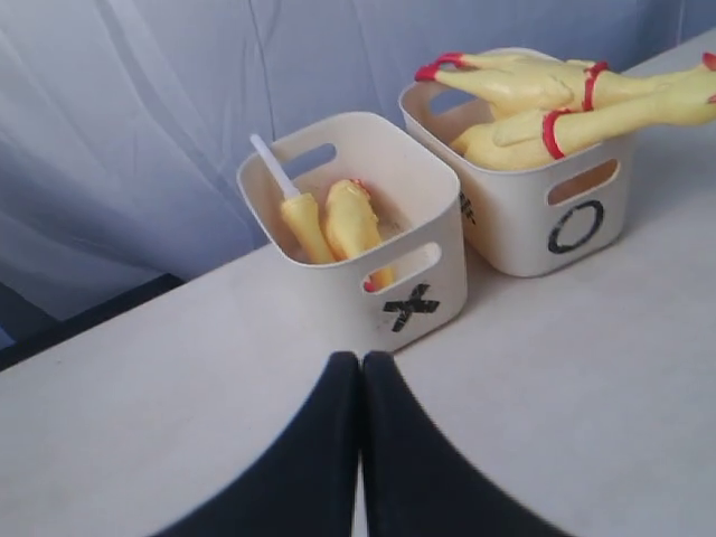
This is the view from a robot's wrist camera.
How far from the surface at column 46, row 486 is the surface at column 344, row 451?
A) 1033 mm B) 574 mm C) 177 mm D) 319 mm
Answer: B
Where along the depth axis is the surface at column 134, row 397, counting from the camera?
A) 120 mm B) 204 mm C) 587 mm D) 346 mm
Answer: C
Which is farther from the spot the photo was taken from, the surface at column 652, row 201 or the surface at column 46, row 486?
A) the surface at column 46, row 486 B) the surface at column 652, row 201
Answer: B
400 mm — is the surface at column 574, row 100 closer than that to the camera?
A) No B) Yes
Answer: A
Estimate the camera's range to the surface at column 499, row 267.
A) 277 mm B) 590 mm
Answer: B
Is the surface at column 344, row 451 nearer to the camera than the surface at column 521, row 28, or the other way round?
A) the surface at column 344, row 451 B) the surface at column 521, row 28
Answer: A
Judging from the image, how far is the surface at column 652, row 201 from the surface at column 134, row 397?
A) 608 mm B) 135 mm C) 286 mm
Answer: A
